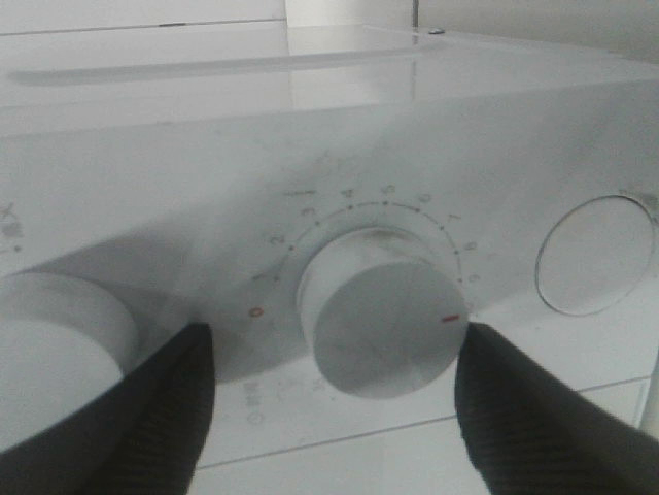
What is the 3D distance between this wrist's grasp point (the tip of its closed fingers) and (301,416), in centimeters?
2.8

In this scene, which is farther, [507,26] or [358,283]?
[507,26]

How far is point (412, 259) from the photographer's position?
4.26 inches

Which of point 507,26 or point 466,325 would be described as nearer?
point 466,325

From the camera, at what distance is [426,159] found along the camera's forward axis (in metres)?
0.117

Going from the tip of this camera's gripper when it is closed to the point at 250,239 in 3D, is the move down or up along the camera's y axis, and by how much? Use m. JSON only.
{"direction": "up", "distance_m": 0.029}

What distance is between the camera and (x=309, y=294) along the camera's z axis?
0.115 m

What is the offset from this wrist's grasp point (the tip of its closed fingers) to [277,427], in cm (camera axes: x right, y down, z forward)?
(-1.4, 2.2, 1.9)

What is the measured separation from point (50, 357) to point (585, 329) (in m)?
0.135

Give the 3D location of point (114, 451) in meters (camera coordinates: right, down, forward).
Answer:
(-0.028, 0.029, 0.068)

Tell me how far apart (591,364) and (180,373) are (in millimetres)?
122

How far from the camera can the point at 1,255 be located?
0.106 meters

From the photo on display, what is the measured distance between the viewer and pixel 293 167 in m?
0.111

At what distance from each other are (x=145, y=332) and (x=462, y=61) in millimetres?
130

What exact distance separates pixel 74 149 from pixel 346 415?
0.096 m

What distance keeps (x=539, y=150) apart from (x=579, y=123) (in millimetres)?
11

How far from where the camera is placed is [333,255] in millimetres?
115

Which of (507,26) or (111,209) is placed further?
(507,26)

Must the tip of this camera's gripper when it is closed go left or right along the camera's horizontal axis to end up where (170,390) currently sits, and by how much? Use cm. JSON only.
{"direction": "left", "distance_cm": 2.8}

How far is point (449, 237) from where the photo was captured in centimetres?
12.6

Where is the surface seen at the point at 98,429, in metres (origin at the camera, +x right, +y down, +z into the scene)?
(-0.033, 0.029, 0.074)

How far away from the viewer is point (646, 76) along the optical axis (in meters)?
0.127

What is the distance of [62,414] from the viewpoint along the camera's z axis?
0.104 m

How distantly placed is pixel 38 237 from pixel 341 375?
0.070 metres

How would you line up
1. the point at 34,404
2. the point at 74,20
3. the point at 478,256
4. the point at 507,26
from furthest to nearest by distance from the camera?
the point at 74,20 → the point at 507,26 → the point at 478,256 → the point at 34,404

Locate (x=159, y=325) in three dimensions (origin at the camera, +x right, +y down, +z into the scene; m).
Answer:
(-0.039, 0.022, 0.119)

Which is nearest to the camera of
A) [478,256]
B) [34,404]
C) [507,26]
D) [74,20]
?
[34,404]
